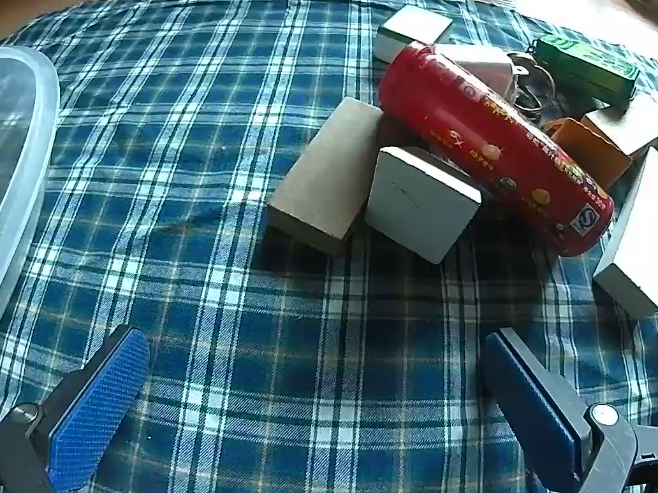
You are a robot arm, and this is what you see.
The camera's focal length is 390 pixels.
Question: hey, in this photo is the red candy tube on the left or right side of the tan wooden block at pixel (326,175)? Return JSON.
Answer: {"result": "right"}

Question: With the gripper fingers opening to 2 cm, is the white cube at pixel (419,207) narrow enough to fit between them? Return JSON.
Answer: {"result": false}

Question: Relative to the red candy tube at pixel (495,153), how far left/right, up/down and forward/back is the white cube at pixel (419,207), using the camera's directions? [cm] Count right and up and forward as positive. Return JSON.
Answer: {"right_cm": -2.6, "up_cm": -1.7, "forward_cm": 0.3}

